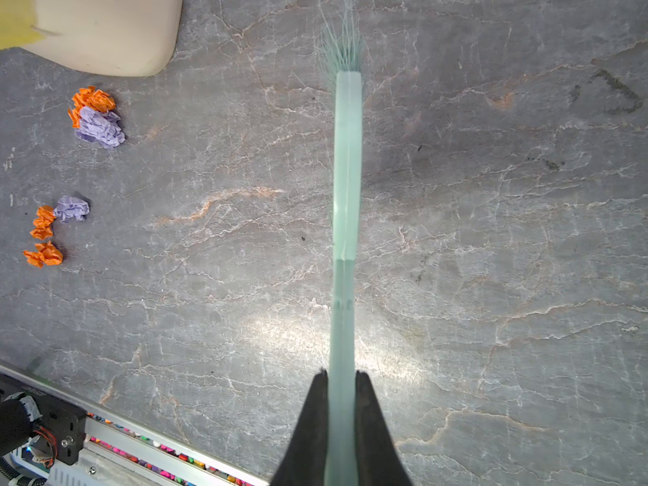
1. Can you tell how far pixel (420, 236) is from the camera?
about 25.2 cm
2. Can you tell how far pixel (303, 451) is from the camera?
about 6.4 cm
3. Can you tell how far pixel (413, 323) is from the camera?
about 25.9 cm
4. Can you tell how far pixel (623, 77) is from the camera?
about 19.9 cm
5. Can you tell how far pixel (501, 447) is from the camera?
about 24.1 cm
6. Can you tell how far pixel (413, 345) is from the camera?
about 26.0 cm
